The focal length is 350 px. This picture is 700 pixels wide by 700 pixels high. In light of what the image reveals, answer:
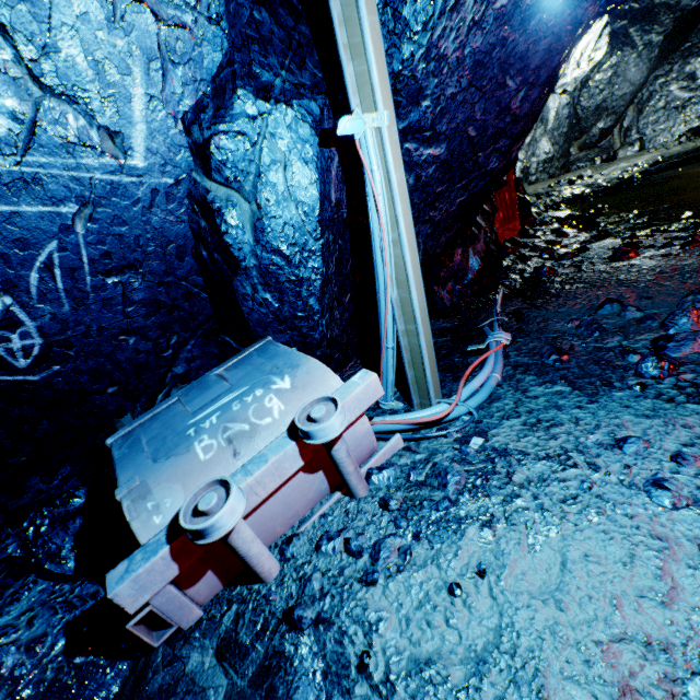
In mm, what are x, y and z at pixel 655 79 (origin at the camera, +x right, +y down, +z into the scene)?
(10870, -9626, 12445)

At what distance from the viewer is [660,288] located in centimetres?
331

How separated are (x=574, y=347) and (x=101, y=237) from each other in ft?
11.5

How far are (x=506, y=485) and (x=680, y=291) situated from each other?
2.75 metres

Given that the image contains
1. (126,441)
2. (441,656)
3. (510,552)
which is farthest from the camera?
(126,441)

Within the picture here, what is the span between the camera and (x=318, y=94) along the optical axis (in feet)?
7.39

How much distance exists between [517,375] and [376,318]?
1.82 meters

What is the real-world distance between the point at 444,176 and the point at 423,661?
3.20 m

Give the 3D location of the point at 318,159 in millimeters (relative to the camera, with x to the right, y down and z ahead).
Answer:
(-207, -1265, 2320)

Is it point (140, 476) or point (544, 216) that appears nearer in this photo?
point (140, 476)

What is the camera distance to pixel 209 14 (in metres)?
1.86

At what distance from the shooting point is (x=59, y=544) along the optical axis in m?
2.27

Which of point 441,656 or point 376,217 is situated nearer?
point 441,656

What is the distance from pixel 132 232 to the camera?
7.37 feet

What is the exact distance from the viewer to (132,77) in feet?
5.98

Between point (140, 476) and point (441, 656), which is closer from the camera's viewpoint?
point (441, 656)

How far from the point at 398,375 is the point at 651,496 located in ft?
6.88

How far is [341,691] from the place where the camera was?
1320mm

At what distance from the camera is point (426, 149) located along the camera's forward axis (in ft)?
8.80

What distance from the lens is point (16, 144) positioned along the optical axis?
5.58 ft

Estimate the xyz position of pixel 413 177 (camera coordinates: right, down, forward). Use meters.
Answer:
(0.53, -1.42, 2.88)

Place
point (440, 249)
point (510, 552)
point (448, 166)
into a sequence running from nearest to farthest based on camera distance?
1. point (510, 552)
2. point (448, 166)
3. point (440, 249)

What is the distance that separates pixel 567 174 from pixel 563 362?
1465cm
